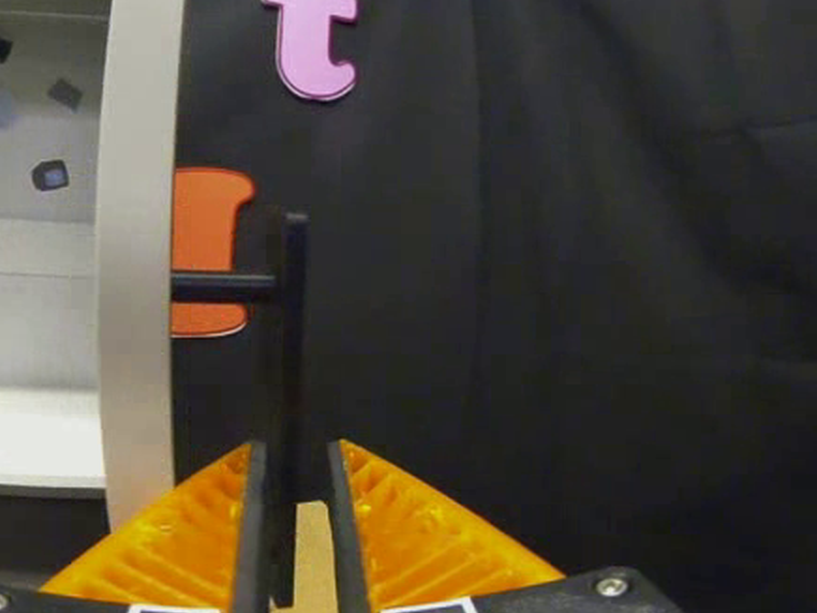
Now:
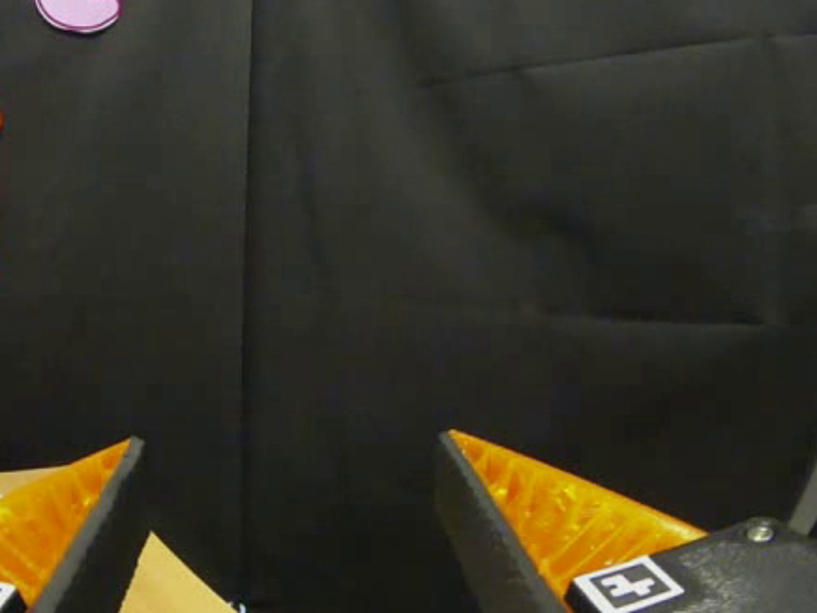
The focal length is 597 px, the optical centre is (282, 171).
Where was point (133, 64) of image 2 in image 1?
[372, 130]
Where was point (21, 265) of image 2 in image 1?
[273, 324]
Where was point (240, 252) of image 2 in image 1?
[475, 305]
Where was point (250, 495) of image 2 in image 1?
hidden
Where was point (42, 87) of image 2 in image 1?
[290, 155]
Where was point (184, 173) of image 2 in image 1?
[426, 232]
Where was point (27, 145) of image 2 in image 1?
[279, 211]
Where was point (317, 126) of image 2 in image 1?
[550, 184]
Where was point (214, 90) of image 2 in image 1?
[449, 150]
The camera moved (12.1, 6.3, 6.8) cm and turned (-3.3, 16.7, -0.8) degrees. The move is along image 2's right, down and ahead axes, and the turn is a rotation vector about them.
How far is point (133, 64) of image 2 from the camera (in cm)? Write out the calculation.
Match in image 1: (372, 130)
Lens distortion: too large to triangulate
Depth by eye ≈ 105.7 cm
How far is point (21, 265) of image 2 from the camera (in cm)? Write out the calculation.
Match in image 1: (273, 324)
Lens distortion: too large to triangulate
Depth by eye ≈ 87.7 cm
